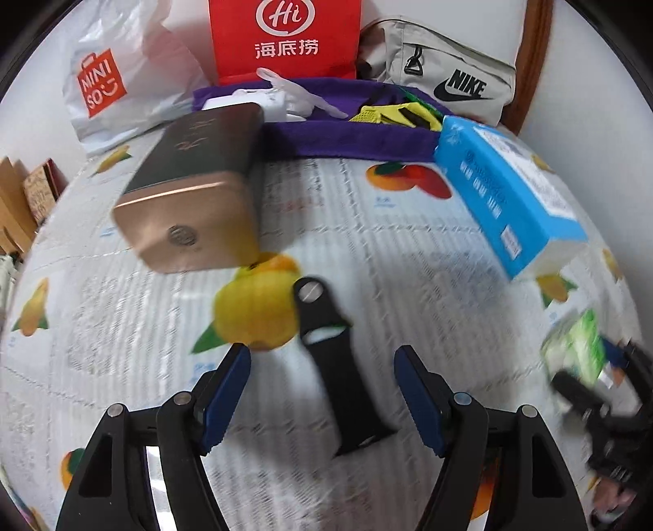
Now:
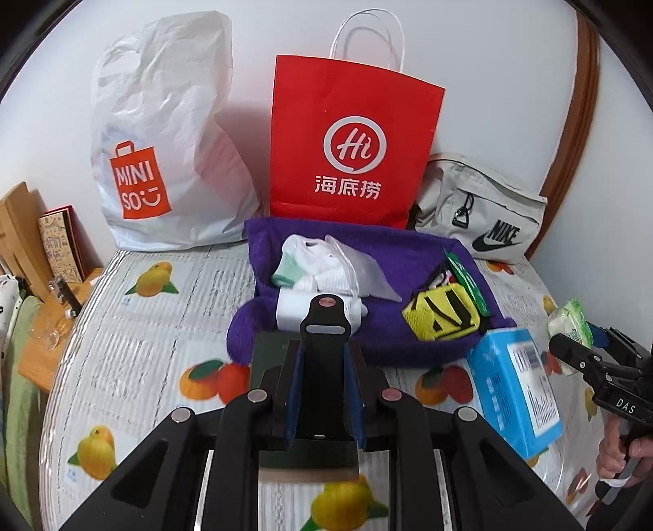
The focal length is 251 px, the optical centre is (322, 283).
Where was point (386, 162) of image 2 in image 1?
[318, 21]
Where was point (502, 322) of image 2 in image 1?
hidden
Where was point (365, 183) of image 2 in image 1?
[302, 41]
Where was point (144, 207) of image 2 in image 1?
[104, 98]
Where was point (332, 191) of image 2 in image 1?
[272, 54]
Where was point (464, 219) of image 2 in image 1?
[417, 67]
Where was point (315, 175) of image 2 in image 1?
[254, 44]
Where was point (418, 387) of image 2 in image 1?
[370, 174]
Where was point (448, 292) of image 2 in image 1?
[400, 109]
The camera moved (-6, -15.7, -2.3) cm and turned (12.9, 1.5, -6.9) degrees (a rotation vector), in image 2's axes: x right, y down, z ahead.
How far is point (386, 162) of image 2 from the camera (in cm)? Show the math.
Same point in image 1: (318, 21)
Lens distortion: too large to triangulate
Depth by eye ≈ 31.9 cm
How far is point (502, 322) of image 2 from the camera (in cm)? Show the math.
Same point in image 1: hidden, so can't triangulate
Depth by eye ≈ 28.8 cm
